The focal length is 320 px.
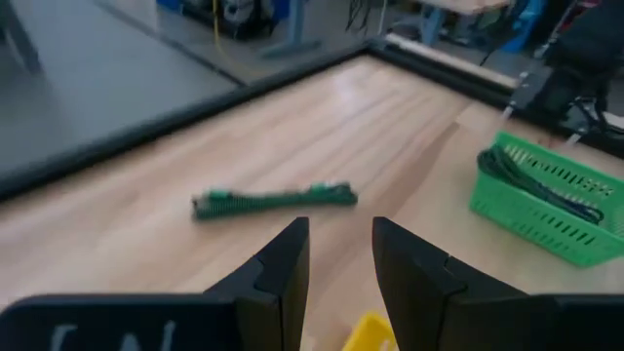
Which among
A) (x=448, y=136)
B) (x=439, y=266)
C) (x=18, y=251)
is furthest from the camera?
(x=448, y=136)

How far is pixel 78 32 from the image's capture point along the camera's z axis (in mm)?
2561

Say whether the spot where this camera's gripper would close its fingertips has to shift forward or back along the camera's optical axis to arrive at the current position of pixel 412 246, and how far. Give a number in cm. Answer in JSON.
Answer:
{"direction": "back", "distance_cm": 2.9}

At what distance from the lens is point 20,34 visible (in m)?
2.032

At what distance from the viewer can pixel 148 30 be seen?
9.110 feet

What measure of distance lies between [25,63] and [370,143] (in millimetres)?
2703

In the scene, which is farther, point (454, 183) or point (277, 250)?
point (454, 183)

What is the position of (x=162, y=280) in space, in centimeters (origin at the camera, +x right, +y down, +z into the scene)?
(-12.5, 8.3, 25.7)

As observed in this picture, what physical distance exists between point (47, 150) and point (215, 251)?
1.770m

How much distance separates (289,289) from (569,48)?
591mm

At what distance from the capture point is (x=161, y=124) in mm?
388

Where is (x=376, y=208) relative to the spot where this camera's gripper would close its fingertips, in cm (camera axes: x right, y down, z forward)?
(5.9, 1.4, 23.9)

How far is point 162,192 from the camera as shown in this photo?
12.83 inches

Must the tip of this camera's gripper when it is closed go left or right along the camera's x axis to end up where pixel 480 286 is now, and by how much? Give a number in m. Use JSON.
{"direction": "right", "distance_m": 0.022}

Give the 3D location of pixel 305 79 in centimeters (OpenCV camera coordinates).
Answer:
(-1.6, -17.6, 56.1)

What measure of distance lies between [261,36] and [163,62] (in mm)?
1028

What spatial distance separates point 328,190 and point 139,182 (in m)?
0.200

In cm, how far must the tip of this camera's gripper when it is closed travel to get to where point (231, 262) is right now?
19.5

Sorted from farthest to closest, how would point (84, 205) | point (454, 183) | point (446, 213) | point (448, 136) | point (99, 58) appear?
point (99, 58), point (448, 136), point (454, 183), point (446, 213), point (84, 205)

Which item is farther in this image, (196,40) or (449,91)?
(196,40)

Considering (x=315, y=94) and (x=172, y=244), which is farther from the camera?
(x=315, y=94)

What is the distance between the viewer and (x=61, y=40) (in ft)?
7.945

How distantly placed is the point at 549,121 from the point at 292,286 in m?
0.616

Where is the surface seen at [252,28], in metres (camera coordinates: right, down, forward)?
(-0.587, -1.407, 2.949)

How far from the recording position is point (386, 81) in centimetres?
59.9

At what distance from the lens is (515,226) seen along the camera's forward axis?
0.342 meters

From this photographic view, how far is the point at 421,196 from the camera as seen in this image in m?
0.373
